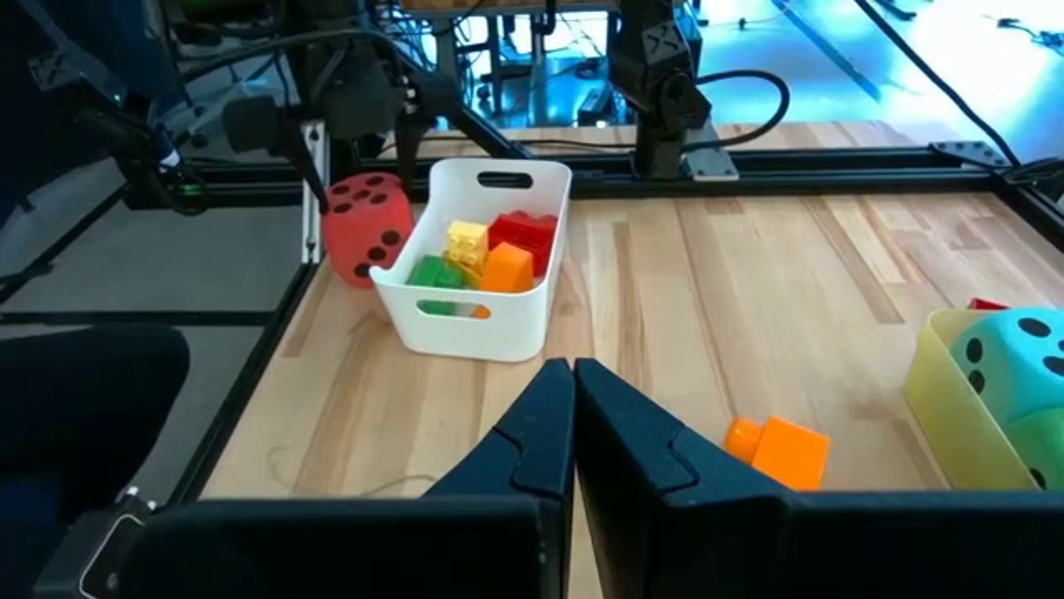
Since the orange block at (782,448) won't move, the red die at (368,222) must go to the right in the image to meet it.
The horizontal direction the white bin at (504,338) must move in the image to reach the orange block at (782,448) is right.
the on-screen vertical direction for getting the white bin at (504,338) to the orange block at (782,448) is down
In image terms, the vertical direction the red die must move to reach the orange block at (782,448) is down.
